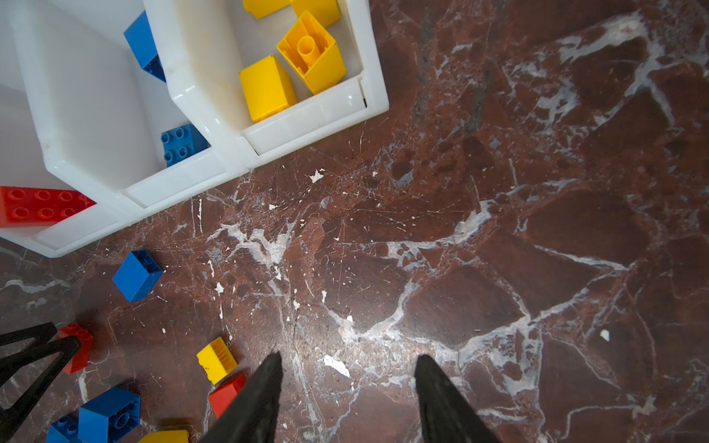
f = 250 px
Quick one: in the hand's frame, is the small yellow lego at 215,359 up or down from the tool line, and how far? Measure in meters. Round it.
Move 0.12 meters down.

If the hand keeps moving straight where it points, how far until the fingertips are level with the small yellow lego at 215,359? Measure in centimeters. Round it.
9 centimeters more.

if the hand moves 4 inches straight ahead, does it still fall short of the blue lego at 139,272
Yes.

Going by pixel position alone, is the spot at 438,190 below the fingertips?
No.

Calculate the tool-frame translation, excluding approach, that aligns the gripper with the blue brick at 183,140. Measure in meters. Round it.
It's 0.14 meters left and 0.05 meters up in the gripper's frame.

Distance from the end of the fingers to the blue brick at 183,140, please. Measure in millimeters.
Something like 231 millimeters.

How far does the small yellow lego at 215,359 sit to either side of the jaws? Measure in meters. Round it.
My estimate is 0.12 meters left.

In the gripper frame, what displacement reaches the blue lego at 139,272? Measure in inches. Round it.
The hand-frame displacement from the fingertips to the blue lego at 139,272 is 8 inches left, 3 inches down and 6 inches forward.

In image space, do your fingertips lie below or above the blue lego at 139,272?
In the image, the fingertips are below the blue lego at 139,272.

